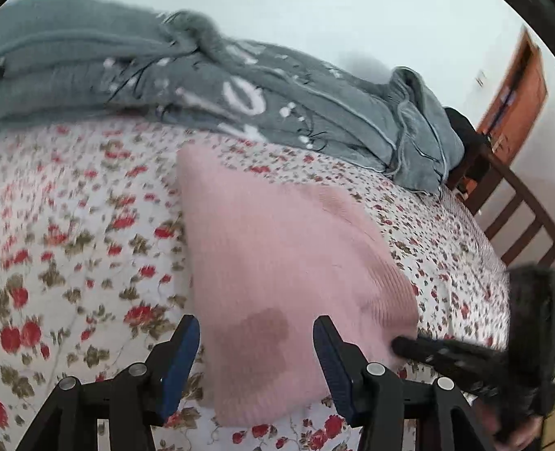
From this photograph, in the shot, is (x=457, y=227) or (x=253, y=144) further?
(x=457, y=227)

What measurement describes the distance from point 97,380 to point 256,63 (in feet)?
1.925

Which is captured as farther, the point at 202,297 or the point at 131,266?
the point at 131,266

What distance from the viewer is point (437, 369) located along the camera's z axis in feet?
0.478

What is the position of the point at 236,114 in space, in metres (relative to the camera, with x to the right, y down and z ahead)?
(-0.075, -0.216, 0.449)

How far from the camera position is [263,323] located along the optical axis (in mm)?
139

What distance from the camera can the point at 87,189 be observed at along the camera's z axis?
0.231 m

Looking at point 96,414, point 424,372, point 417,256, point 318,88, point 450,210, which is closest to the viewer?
point 96,414

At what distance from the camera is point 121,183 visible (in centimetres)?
26.3

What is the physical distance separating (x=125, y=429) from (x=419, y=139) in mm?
798

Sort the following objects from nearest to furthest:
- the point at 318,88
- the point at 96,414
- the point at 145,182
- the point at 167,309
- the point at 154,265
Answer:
1. the point at 96,414
2. the point at 167,309
3. the point at 154,265
4. the point at 145,182
5. the point at 318,88

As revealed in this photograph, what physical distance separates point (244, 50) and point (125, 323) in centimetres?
61.4

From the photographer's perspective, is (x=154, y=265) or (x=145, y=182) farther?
(x=145, y=182)

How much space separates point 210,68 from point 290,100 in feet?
0.577

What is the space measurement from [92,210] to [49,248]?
0.068m

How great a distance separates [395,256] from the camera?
350mm

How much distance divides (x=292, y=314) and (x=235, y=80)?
17.30 inches

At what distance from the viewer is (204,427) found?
4.62 inches

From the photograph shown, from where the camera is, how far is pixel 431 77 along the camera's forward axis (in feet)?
2.839

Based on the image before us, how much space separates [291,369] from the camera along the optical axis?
125mm

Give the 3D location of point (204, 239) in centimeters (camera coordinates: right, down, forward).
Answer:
(-5.4, 1.0, 18.3)

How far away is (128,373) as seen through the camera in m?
0.061

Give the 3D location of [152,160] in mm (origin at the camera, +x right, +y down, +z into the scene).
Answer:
(-177, -99, 325)
